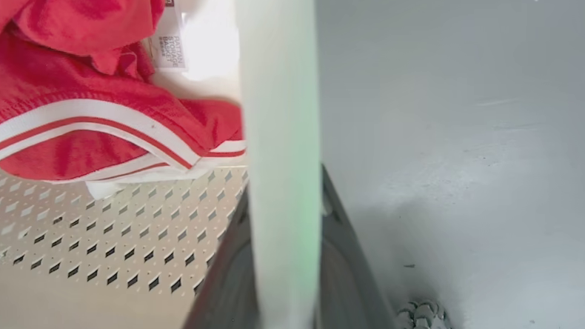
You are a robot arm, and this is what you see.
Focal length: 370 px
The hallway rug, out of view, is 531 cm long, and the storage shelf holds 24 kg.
How far is the basket wall located at (33, 233) from where the picture was taken in centimeters? Digits only.

23.4

depth check: the spot at pixel (583, 281) beyond the spot at pixel (365, 21)?

Yes.

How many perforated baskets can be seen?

There is one perforated basket.

Along the viewing direction, how far away is the spot at pixel (477, 305) in centimeters? Digits only.

45.6

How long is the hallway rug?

The hallway rug is 531 cm long.

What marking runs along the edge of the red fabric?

White curved stripes

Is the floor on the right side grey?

Yes, it is grey.

Say which is more distant from the camera: the spot at pixel (521, 315) or the spot at pixel (383, 115).

spot at pixel (521, 315)

